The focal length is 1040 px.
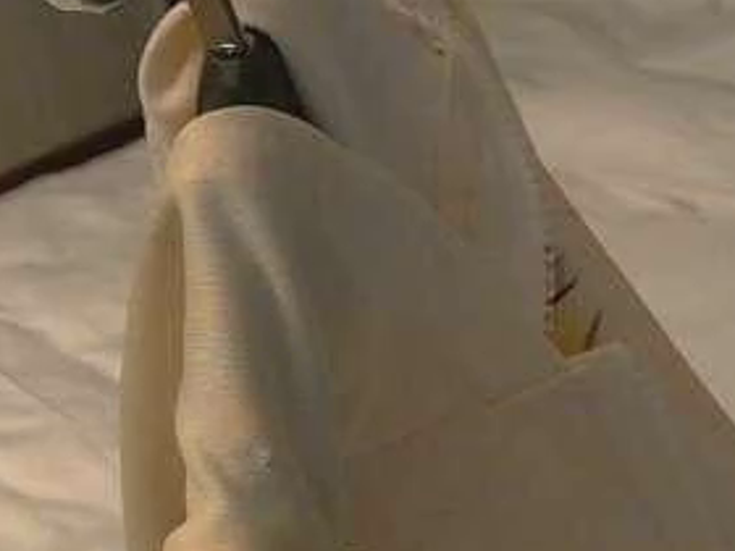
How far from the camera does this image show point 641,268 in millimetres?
979

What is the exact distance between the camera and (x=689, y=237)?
102.7 centimetres

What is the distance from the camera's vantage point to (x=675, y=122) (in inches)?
46.15

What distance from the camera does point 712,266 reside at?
3.201 ft

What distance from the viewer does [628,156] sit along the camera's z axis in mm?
1170

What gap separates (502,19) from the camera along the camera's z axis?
5.625 feet

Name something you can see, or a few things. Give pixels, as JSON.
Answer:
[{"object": "fabric", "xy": [318, 360]}, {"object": "clothes hanger", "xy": [227, 56]}]

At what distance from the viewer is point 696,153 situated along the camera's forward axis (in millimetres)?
1125

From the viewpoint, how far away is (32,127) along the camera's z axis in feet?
11.986
